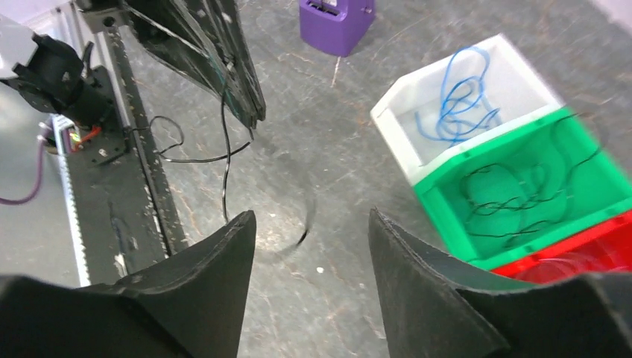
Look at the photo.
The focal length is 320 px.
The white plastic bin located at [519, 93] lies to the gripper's right.
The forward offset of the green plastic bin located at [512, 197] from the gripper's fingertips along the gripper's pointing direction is 16 cm.
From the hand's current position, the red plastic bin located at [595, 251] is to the right.
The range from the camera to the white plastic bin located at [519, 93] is 40 cm.
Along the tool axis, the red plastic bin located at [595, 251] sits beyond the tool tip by 8 cm.
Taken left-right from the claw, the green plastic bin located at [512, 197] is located 25 cm right.
